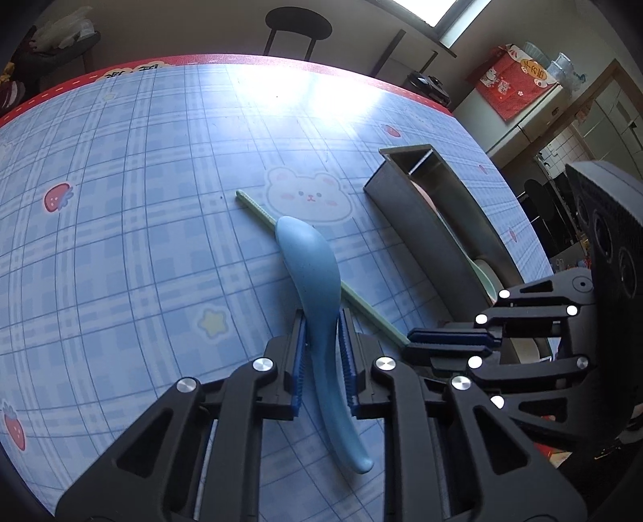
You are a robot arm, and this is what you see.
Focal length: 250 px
For this image, is the point at (x=438, y=76) less than 2.8m away from the camera?
A. No B. Yes
B.
For this image, is the light blue spoon located at (x=311, y=272) less than 0.19m away from the camera?
A. Yes B. No
A.
For this image, is the pale green chopstick located at (x=257, y=211) less than 0.24m away from the camera?
A. No B. Yes
B.
For this image, is the point at (x=449, y=239) less than 0.27m away from the camera?
A. Yes B. No
A.
